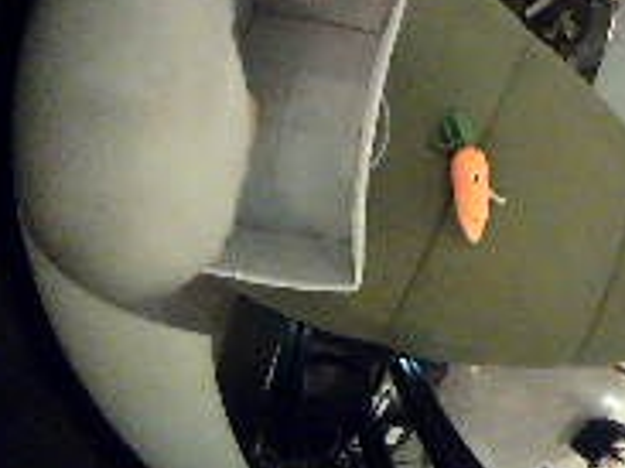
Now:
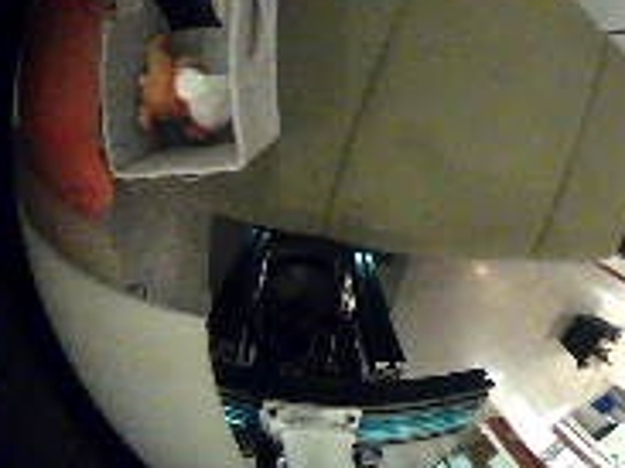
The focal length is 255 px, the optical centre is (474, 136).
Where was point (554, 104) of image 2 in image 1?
[604, 215]
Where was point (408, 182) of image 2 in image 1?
[475, 293]
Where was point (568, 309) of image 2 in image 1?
[580, 415]
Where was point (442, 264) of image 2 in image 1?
[461, 369]
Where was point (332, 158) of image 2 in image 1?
[407, 266]
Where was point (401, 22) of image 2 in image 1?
[486, 136]
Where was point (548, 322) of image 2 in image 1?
[558, 430]
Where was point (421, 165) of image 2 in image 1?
[490, 276]
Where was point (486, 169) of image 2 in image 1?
[546, 279]
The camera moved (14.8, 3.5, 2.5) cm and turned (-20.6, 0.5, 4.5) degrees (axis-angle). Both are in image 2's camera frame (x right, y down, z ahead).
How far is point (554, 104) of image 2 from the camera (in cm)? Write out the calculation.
Same point in image 1: (604, 215)
Lens distortion: too large to triangulate
Depth by eye ≈ 64.9 cm
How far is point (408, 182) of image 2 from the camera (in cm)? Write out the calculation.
Same point in image 1: (475, 293)
Lens distortion: too large to triangulate
Depth by eye ≈ 49.6 cm
